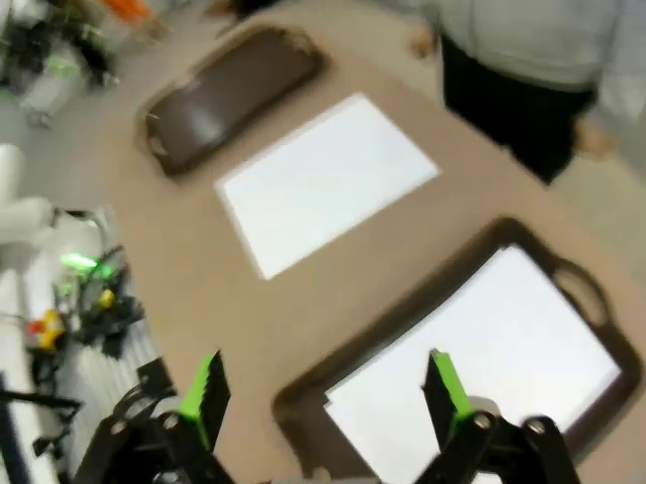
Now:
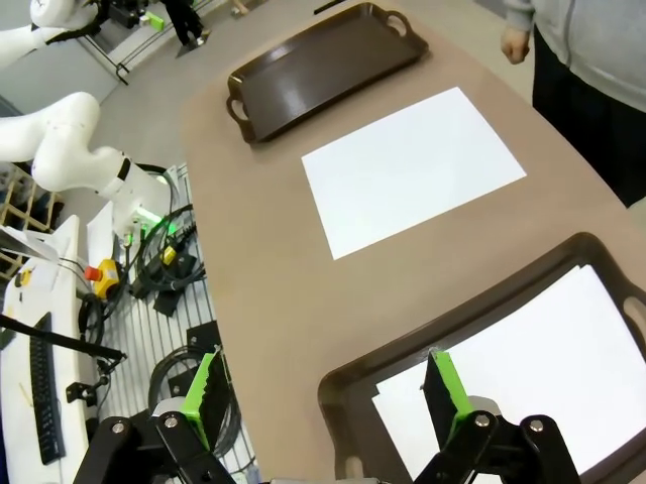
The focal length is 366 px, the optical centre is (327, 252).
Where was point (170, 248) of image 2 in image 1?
[107, 291]
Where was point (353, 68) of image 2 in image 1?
[264, 89]
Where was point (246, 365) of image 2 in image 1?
hidden
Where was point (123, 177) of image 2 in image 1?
[54, 226]
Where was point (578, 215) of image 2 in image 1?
[497, 200]
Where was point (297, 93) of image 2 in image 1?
[212, 121]
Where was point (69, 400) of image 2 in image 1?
[36, 455]
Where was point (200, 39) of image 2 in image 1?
[117, 79]
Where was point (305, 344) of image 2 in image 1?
[251, 365]
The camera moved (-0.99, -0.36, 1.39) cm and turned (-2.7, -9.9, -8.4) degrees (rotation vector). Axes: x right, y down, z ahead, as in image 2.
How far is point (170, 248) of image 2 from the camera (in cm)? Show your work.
In image 1: (107, 291)
Lens distortion: too large to triangulate
Depth by eye ≈ 79.4 cm
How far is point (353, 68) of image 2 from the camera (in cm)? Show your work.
In image 1: (264, 89)
Lens distortion: too large to triangulate
Depth by eye ≈ 63.9 cm
